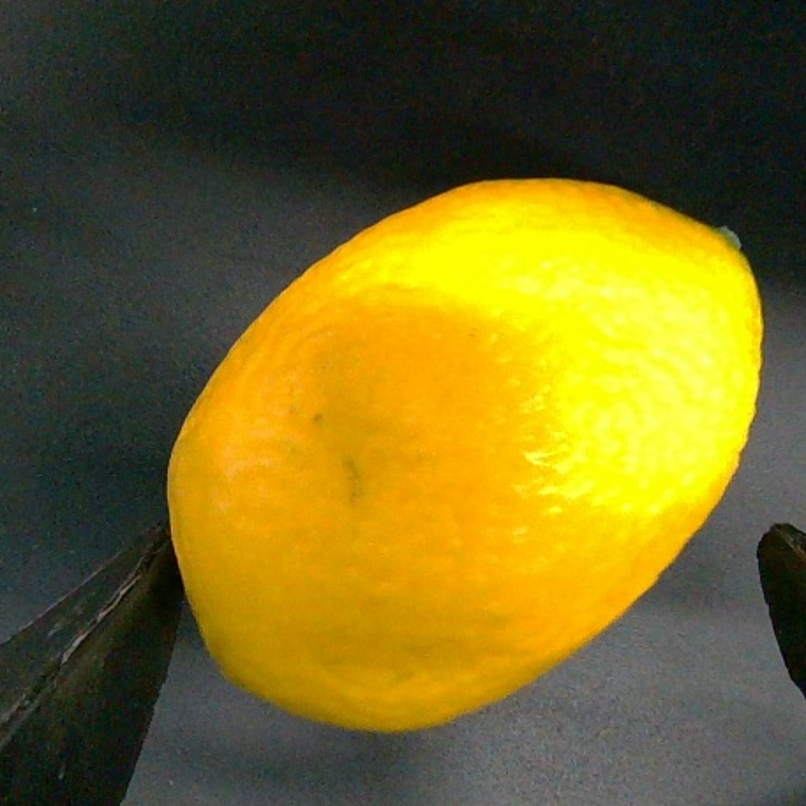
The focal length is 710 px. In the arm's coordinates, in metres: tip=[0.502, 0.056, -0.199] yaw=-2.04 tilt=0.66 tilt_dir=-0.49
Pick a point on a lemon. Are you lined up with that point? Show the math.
Lemon: pixel (462, 455)
Going straight down, the gripper lands at: (464, 548)
Gap right in the image ~ -0.003 m
Gap up in the image ~ 0.012 m
Image right, in the arm's axes = (cos(yaw), sin(yaw)) = (cos(-2.04), sin(-2.04)) = (-0.452, -0.892)
Image up, in the arm's axes = (-sin(yaw), cos(yaw)) = (0.892, -0.452)
Move = gap right * image right + gap up * image up = -0.003 * (-0.452, -0.892) + 0.012 * (0.892, -0.452) = (0.012, -0.003) m
Goal = tip + move = (0.502, 0.056) + (0.012, -0.003) = (0.514, 0.053) m
Length of the move = sqrt(0.012**2 + (-0.003)**2) = 0.012 m
Lined up (within 0.02 m)? 0.012 < 0.02, so yes
